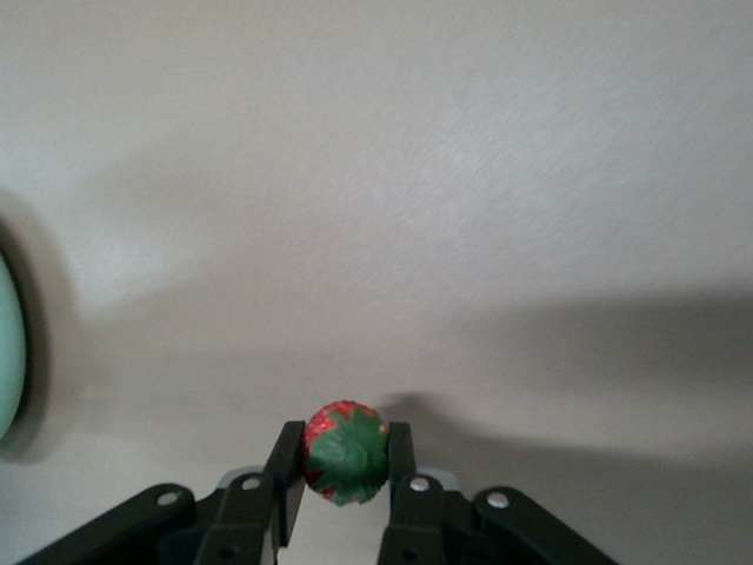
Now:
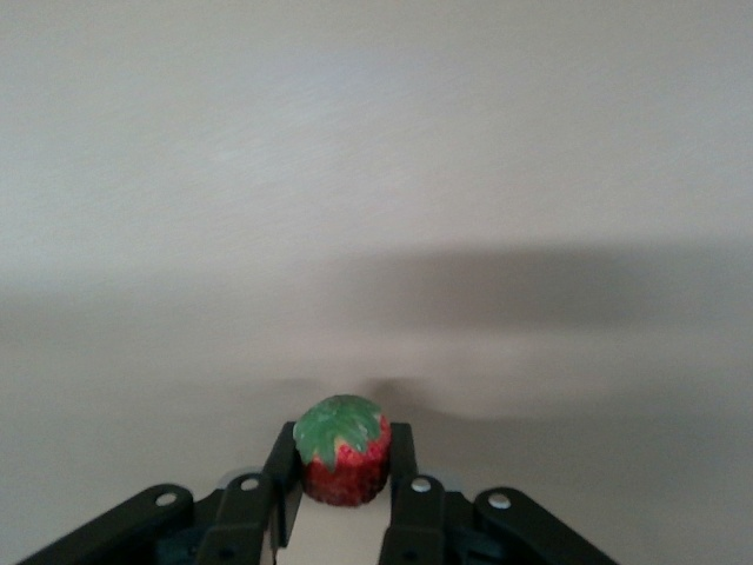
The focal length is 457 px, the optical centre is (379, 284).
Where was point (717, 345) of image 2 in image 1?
out of view
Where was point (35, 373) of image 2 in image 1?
[726, 103]
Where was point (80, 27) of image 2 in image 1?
out of view
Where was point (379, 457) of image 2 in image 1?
moved
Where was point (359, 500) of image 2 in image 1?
moved
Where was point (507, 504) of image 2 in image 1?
on the gripper
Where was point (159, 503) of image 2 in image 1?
on the gripper
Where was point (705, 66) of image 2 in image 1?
out of view
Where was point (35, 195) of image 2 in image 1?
out of view
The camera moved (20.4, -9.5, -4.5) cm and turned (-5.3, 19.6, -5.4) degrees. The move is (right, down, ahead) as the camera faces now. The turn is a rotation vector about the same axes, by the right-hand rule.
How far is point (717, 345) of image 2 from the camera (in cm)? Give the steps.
Same point in image 1: out of view, so can't triangulate
Depth ~ 15.6 cm
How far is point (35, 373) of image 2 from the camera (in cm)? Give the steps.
Same point in image 1: (726, 103)
Lens distortion: small
Without the rotation = (726, 103) rotated by (5.3, -19.6, 5.4) degrees = (545, 111)
Parallax in x = 545 - 35 = 510 px
Pixels from centre = 545 - 379 = 166 px
Depth = (focal length * move right - pixels from centre * move ahead) / parallax = (457 * 20.4 - 166 * (-4.5)) / 510 = (9322.8 - (-747)) / 510 = 10069.8 / 510 = 19.7 cm
